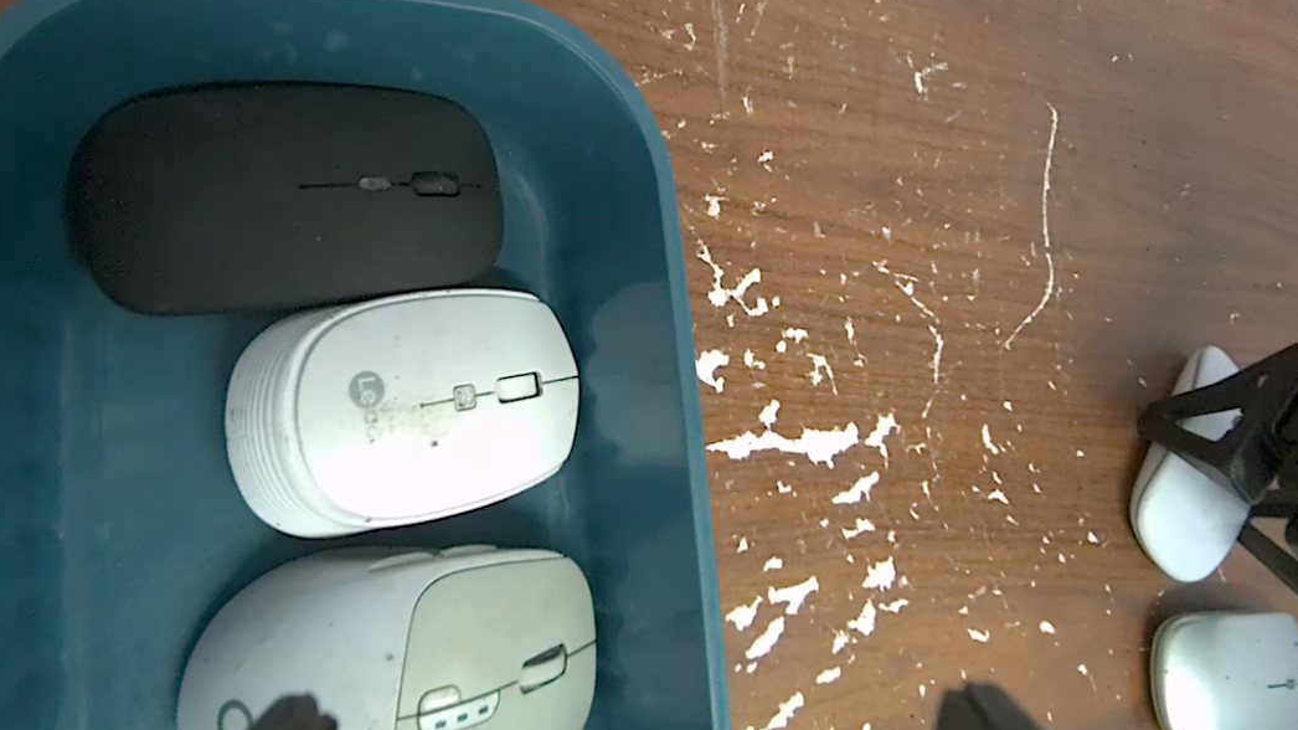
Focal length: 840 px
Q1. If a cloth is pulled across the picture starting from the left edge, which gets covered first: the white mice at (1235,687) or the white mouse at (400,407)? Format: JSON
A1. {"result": "the white mouse"}

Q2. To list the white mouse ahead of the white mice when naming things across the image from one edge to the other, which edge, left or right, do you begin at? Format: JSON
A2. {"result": "left"}

